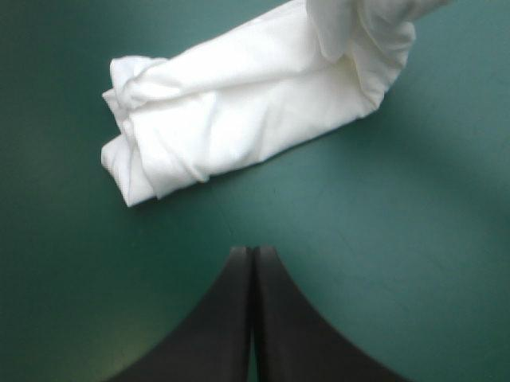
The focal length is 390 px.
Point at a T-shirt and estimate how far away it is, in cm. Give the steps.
Location: (248, 111)
Endpoints: (255, 18), (297, 144)
Span in pixels = √((297 − 255)² + (144 − 18)²) = 133 px
Physical span ≈ 13.1 cm
Depth = focal length × physical span ÷ span in pixels = 390 × 13.1 ÷ 133 = 38.4 cm
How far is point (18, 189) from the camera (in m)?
0.38
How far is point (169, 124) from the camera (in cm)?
33.8
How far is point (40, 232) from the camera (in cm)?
36.7
